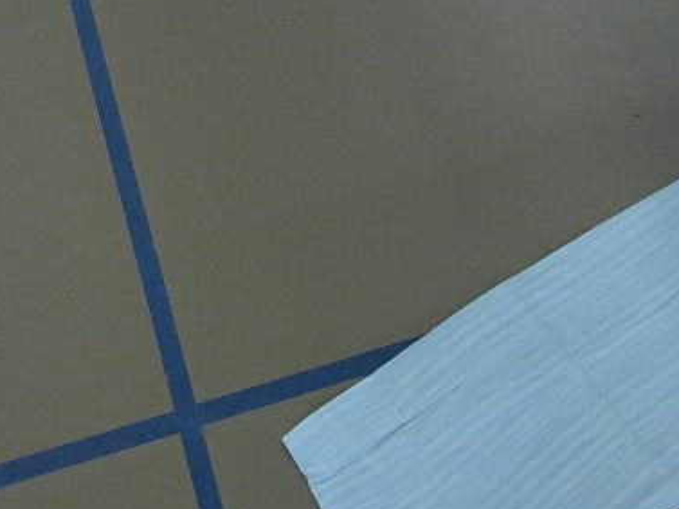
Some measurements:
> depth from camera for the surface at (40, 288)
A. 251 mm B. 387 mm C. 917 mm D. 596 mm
B
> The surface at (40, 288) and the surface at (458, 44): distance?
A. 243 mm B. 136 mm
A
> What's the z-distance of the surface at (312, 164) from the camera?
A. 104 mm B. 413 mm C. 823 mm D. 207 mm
B
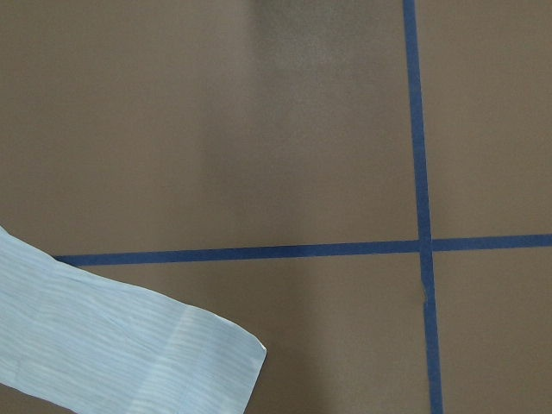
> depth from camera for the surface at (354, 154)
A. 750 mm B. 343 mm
B
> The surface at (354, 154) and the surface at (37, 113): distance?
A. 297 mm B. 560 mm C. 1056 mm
A
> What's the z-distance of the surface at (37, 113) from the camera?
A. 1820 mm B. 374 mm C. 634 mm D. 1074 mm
B
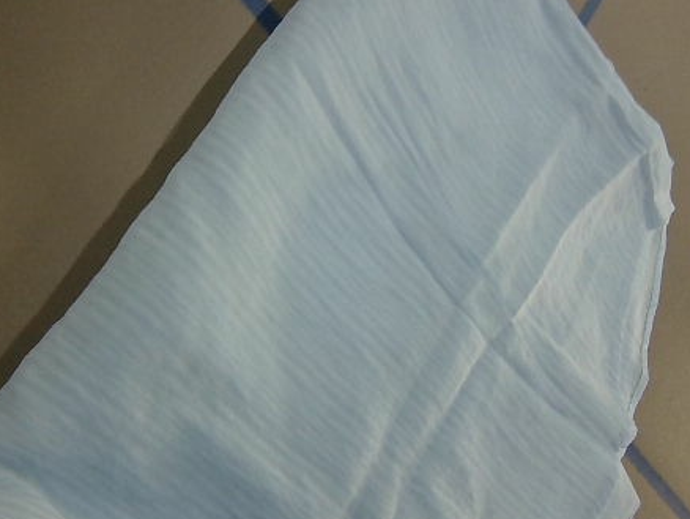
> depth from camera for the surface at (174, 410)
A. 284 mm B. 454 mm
A
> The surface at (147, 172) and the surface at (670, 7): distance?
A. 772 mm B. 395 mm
B
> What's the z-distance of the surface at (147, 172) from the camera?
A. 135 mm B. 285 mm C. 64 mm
B
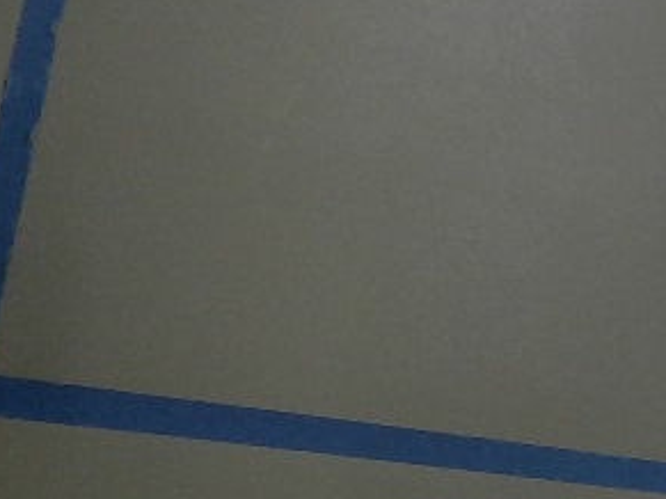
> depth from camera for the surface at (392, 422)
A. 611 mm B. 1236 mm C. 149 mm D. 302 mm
D
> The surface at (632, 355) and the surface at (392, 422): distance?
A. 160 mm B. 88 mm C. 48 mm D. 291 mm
B
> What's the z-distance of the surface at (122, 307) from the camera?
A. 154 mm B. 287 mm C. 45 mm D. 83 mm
B
